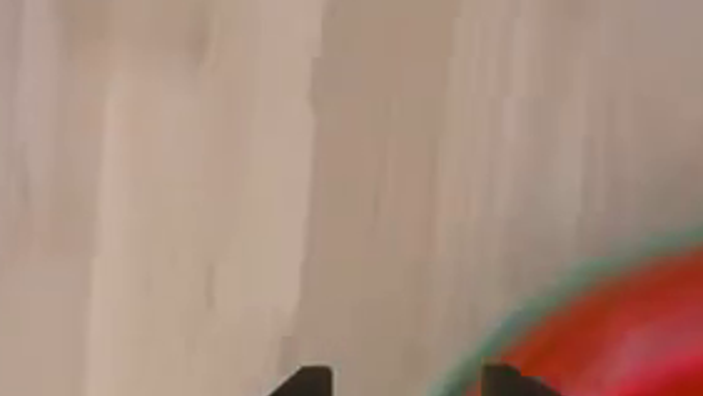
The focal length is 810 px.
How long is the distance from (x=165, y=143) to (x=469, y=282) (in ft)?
0.434

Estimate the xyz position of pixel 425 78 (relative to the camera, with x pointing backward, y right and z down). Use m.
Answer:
(-0.287, 0.025, -0.041)

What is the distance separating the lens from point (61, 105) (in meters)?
0.340

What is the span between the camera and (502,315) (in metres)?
0.274

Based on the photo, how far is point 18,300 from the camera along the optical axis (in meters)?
0.343

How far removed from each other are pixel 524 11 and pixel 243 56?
4.13 inches

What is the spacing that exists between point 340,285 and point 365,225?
2.4 centimetres

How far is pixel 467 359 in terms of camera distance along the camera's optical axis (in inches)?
10.89

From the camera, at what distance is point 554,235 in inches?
10.58

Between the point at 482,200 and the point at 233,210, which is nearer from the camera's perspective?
the point at 482,200

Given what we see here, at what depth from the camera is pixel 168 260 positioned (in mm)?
319

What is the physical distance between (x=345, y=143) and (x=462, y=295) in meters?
0.069

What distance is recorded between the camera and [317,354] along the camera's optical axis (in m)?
0.296

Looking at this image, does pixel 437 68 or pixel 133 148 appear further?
pixel 133 148

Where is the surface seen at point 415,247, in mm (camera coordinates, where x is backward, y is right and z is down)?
(-285, 22, 18)

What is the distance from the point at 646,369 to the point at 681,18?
0.111 m

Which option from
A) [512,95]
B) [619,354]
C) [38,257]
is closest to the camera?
[619,354]

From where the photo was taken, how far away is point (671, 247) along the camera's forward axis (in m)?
0.257

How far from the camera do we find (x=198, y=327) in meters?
0.313

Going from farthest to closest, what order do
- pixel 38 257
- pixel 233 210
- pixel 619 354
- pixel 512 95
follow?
pixel 38 257
pixel 233 210
pixel 512 95
pixel 619 354

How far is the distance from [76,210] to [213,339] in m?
0.083

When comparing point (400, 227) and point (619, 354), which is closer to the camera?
point (619, 354)

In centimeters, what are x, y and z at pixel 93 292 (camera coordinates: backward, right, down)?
(-33.0, -10.7, 4.0)
